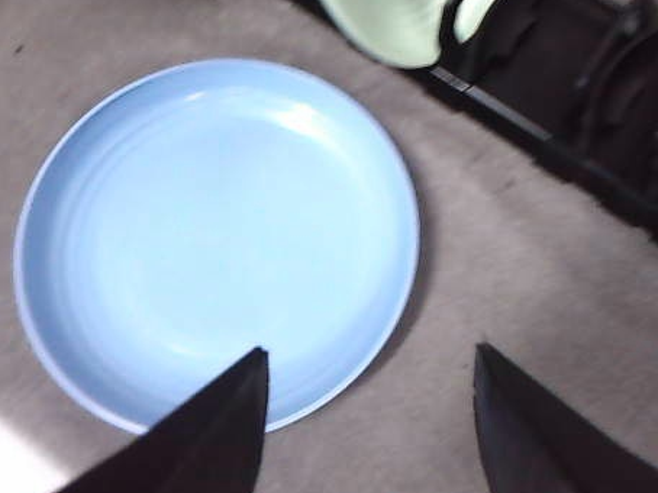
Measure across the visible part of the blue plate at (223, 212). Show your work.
Actual span ≈ 20.2 cm
Edge pixels: (15, 249), (418, 240)
Apparent span = √((418 − 15)² + (249 − 240)²) = 403 px
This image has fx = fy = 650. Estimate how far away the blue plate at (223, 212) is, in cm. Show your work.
Depth = focal length × actual span ÷ apparent span = 650 × 20.2 ÷ 403 = 32.6 cm
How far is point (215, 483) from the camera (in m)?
0.092
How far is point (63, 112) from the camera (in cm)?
38.1
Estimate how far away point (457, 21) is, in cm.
35.0
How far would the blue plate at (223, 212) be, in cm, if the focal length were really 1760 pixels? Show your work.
Depth = focal length × actual span ÷ apparent span = 1760 × 20.2 ÷ 403 = 88.2 cm
